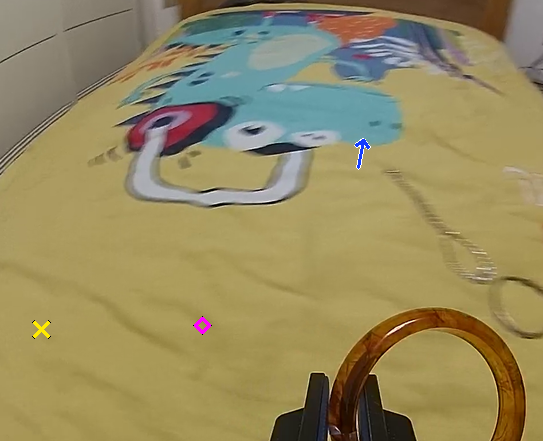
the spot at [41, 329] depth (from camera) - 0.28 m
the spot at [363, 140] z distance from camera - 0.48 m
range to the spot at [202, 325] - 0.27 m
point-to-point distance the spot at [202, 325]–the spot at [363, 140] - 0.34 m
